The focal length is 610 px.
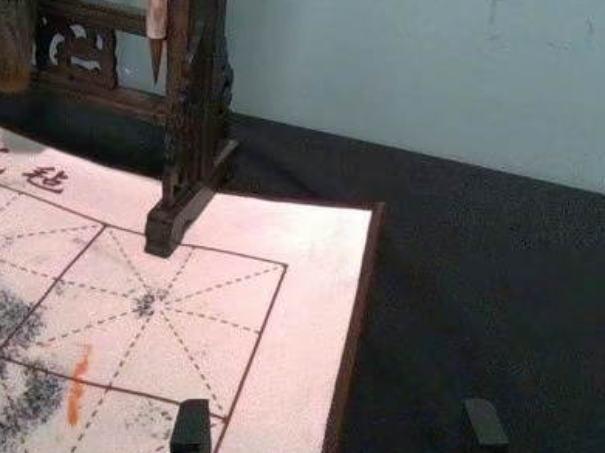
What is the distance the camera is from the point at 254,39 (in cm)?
42.3

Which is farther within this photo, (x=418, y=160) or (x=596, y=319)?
(x=418, y=160)

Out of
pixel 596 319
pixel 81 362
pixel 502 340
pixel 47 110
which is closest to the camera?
pixel 81 362

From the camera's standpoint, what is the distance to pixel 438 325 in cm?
29.6

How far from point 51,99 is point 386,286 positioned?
271 mm

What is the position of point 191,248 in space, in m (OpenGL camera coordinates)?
(-0.058, -0.011, -0.320)

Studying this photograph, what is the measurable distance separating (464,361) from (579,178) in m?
0.210

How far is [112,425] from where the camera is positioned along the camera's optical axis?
0.231m

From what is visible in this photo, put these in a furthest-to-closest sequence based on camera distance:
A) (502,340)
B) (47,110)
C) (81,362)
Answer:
(47,110)
(502,340)
(81,362)

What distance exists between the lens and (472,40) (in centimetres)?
39.3

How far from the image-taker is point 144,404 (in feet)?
0.786

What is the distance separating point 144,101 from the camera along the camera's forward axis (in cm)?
32.4

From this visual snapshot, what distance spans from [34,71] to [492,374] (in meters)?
0.282

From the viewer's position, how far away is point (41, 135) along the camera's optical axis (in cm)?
38.6

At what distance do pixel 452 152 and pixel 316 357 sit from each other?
22.5cm

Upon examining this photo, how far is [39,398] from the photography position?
0.237m

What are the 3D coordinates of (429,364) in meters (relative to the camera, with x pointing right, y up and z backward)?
(0.057, -0.062, -0.275)

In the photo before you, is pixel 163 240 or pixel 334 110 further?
pixel 334 110

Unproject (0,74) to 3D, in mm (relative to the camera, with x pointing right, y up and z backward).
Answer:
(-154, 78, -310)

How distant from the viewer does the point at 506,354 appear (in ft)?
0.936

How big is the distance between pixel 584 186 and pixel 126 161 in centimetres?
31.0

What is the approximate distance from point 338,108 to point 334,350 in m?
0.215

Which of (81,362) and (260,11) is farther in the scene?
(260,11)
